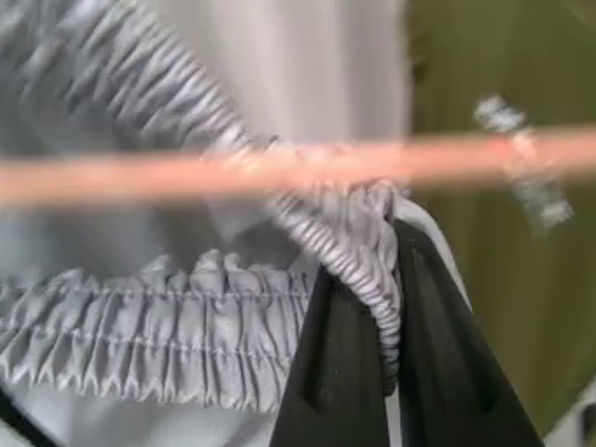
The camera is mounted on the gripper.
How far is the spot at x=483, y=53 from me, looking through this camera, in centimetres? Approximately 44.5 centimetres.
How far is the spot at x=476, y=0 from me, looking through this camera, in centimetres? Approximately 43.5 centimetres.
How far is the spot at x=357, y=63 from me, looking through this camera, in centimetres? Approximately 125.0 centimetres.
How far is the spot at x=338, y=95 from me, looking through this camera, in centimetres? Approximately 133.8 centimetres.
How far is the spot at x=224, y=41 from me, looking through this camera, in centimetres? Approximately 137.0 centimetres.
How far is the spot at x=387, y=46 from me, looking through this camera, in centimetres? Approximately 121.9 centimetres.
